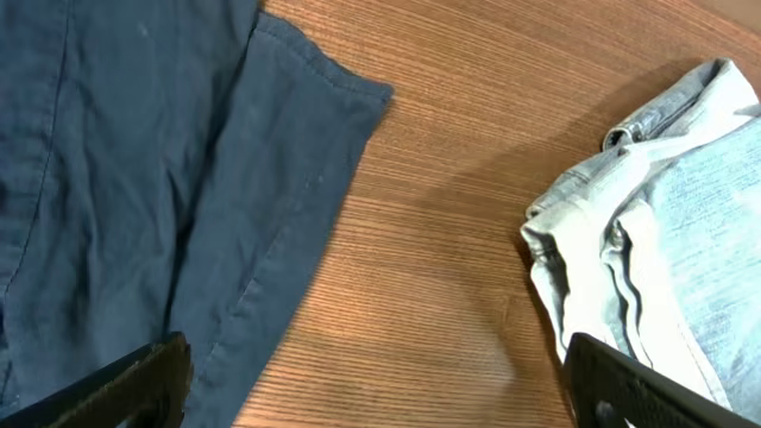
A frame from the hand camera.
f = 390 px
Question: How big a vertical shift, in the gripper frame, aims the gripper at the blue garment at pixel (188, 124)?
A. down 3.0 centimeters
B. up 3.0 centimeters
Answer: B. up 3.0 centimeters

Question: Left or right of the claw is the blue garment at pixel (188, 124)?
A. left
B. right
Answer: A. left

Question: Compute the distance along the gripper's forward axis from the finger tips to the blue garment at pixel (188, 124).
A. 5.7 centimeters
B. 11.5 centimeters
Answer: B. 11.5 centimeters

